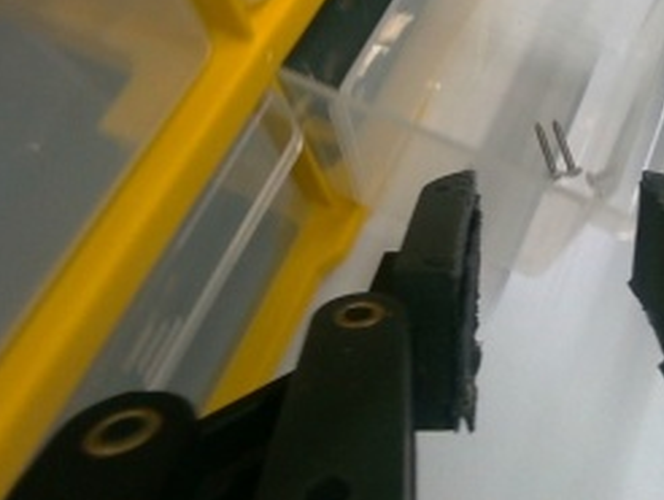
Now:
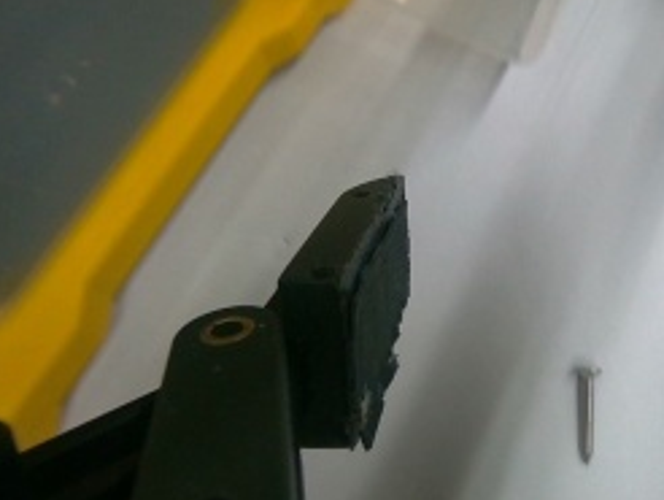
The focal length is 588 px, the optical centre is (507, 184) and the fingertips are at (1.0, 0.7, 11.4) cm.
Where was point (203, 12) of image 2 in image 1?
[273, 245]
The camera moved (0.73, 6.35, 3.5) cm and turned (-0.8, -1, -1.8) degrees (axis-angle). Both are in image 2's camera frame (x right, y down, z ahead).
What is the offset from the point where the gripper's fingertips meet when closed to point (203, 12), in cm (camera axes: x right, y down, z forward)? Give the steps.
Same point in image 1: (273, 245)
Lens distortion: small
With the camera's turn undone = (273, 245) rotated by (0.8, 1, 1.8) degrees = (283, 229)
Parallax in y = 229 - 12 = 217 px
Pixels from centre = 229 - 184 = 45 px
Depth = (focal length * move down - pixels from centre * move ahead) / parallax = (588 * 6.35 - 45 * 3.5) / 217 = (3733.8 - 157.5) / 217 = 3576.3 / 217 = 16.5 cm
Right of the camera = (x - centre x) * depth / focal length = (203 - 507) * 16.5 / 588 = -8.5 cm
Down from the camera = (y - centre y) * depth / focal length = (12 - 184) * 16.5 / 588 = -4.8 cm
Offset = (right, down, depth) - fingertips = (-8.5, -4.8, 16.5) - (1.0, 0.7, 11.4) = (-9.5, -5.5, 5.1) cm
Between the fingers? no
